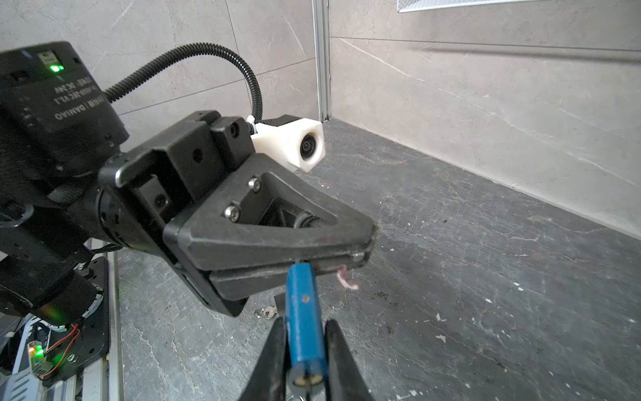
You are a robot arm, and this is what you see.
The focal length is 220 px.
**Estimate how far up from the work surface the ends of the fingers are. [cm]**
Approx. 22.5 cm

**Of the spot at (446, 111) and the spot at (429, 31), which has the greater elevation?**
The spot at (429, 31)

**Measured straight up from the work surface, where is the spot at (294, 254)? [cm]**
Approx. 24.7 cm

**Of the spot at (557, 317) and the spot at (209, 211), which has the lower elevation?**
The spot at (557, 317)

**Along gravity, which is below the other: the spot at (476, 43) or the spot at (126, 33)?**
The spot at (476, 43)

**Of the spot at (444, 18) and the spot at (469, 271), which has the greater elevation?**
The spot at (444, 18)

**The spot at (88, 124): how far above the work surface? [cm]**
Approx. 28.7 cm

